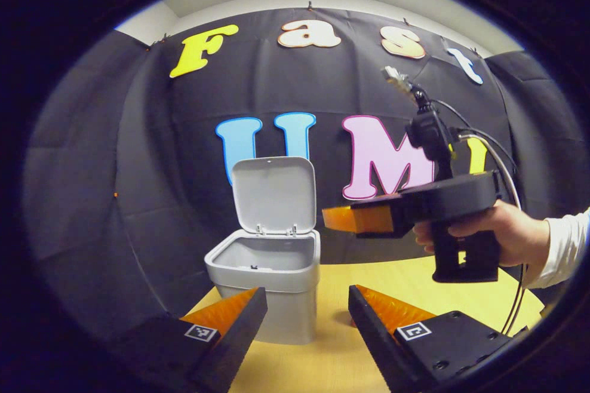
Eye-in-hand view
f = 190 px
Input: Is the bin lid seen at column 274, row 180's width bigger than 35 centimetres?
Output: No.
